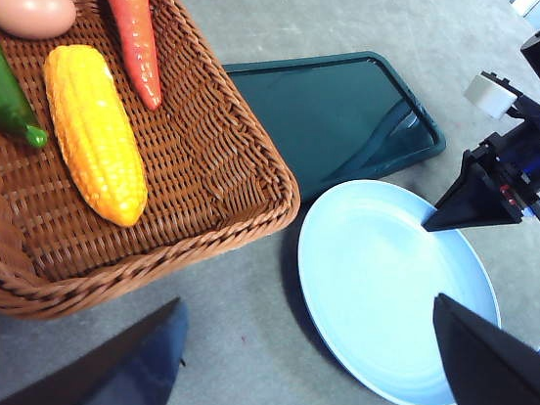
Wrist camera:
(1) what in-plane offset gets the end effector aligned with the red-orange carrot near column 134, row 24 in the wrist cam view
Solution: Jog 14.1 centimetres left and 7.8 centimetres up.
(2) What's the left-right separation from the fingertips to the green vegetable near column 12, row 98?
Solution: 19.6 centimetres left, more or less.
(3) Tell me whether the jaws would still fall short of the corn near column 94, row 132 once pushed 8 centimetres along their axis. (yes/no)
Solution: yes
